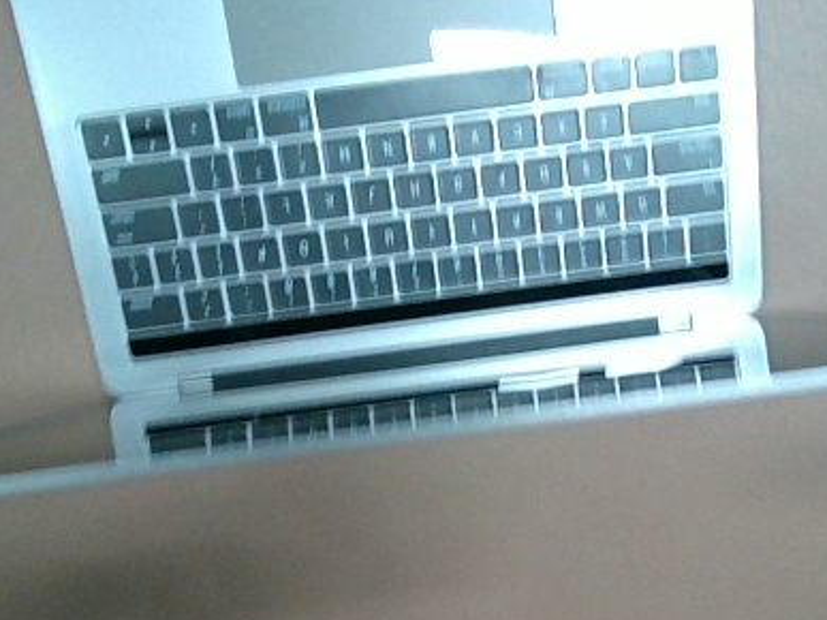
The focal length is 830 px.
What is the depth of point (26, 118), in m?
0.351
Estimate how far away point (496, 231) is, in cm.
36.7
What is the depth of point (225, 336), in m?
0.373
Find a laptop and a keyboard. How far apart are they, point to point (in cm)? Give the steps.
Laptop: at (387, 148), depth ≈ 35.5 cm
Keyboard: at (501, 187), depth ≈ 36.2 cm
Offset across the image ≈ 5.1 cm
Depth offset = 36.2 − 35.5 = 0.7 cm
Total distance = √(offset across the image² + depth offset²) = √(5.1² + 0.7²) = 5.1 cm
